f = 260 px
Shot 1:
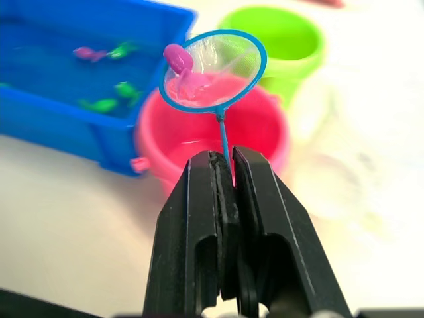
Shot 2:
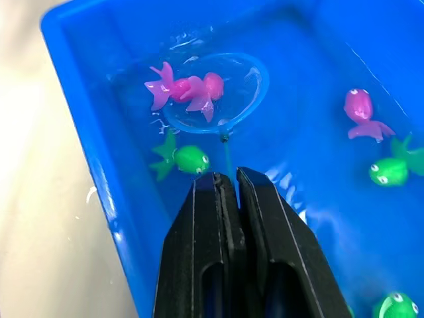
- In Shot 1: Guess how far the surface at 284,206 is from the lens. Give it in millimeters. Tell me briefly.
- It's about 63 mm away.
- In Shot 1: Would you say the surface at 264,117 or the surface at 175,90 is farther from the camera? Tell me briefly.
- The surface at 264,117 is the more distant one.
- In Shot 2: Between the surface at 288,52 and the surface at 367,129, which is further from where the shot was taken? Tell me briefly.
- The surface at 288,52 is further.
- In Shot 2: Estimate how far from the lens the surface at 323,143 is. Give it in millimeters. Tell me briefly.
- The camera is 169 mm from the surface at 323,143.
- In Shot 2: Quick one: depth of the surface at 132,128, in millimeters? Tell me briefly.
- Roughly 178 mm from the viewpoint.
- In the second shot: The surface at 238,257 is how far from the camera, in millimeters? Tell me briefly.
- Approximately 61 mm.
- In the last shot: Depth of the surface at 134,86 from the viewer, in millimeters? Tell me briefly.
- About 188 mm.
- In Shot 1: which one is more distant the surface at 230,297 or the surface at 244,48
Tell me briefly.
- The surface at 244,48, by depth.
